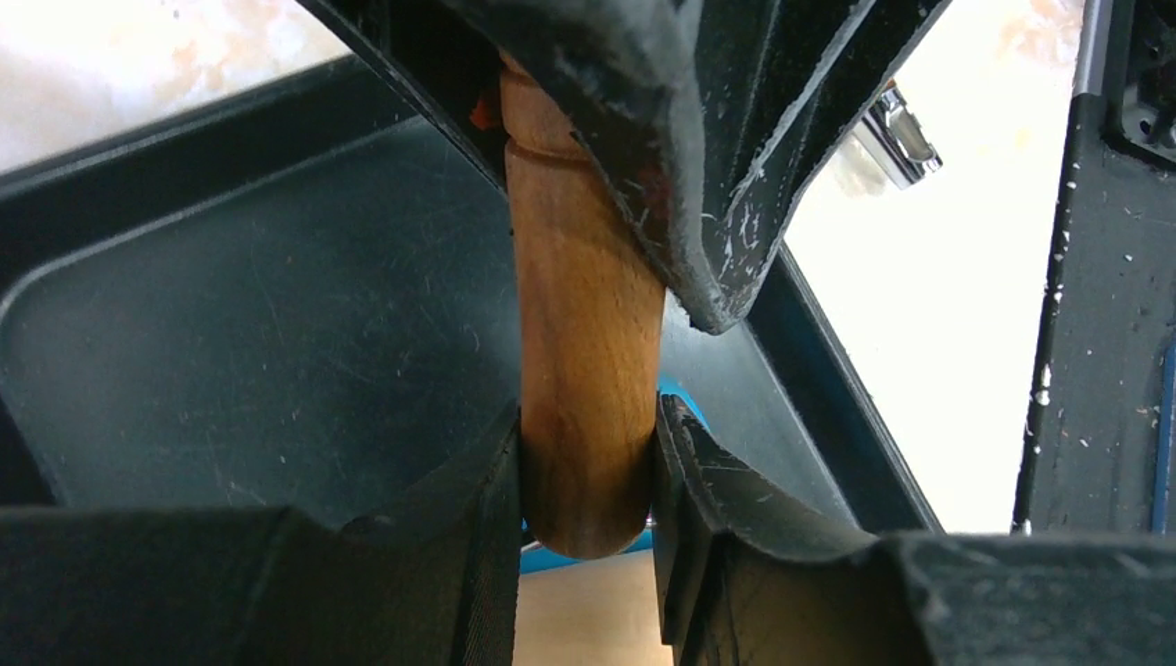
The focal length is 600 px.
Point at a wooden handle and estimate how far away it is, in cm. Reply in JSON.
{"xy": [590, 285], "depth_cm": 9.8}
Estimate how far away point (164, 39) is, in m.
0.191
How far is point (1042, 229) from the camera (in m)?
0.265
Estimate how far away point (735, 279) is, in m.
0.106
